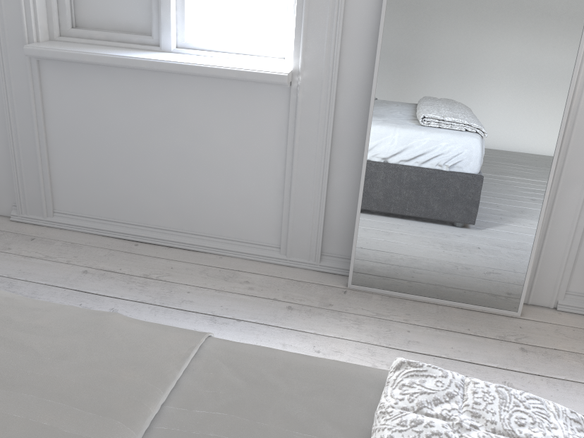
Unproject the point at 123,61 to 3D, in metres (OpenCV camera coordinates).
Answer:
(-0.65, -0.61, 2.40)

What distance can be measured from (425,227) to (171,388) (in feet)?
4.92

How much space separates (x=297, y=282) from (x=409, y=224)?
51cm

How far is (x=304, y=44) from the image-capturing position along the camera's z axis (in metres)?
2.29

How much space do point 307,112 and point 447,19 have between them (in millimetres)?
603

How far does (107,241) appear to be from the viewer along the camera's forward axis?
276 cm

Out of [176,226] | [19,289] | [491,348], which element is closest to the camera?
[491,348]

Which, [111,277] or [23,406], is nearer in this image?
[23,406]

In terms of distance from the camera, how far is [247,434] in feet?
3.31

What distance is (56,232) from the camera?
2805mm

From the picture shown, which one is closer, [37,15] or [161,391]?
[161,391]

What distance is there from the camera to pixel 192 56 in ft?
8.07

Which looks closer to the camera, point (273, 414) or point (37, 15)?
point (273, 414)

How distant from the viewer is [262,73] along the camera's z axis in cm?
230

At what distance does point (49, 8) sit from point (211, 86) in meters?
0.76

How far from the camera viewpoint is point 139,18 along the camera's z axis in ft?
8.42

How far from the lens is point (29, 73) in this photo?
2578 mm

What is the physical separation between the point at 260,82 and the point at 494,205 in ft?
3.21

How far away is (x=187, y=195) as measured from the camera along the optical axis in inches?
105

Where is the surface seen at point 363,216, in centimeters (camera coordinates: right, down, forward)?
(28, -1, 242)

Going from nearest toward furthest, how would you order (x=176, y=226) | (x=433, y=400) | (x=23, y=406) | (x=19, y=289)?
(x=23, y=406) < (x=433, y=400) < (x=19, y=289) < (x=176, y=226)

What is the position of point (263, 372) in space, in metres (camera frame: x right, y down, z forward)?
(-0.05, 0.29, 1.17)

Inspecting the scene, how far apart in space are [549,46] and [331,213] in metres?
1.00
